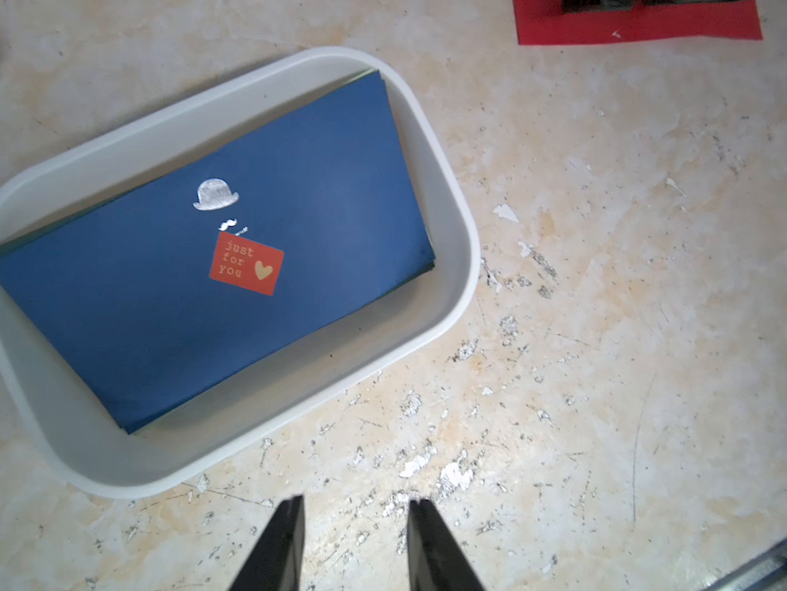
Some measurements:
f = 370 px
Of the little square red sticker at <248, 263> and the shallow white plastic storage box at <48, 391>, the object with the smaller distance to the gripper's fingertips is the little square red sticker.
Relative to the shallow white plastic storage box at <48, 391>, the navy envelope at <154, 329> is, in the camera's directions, 43 mm to the right, 28 mm up and 19 mm forward.
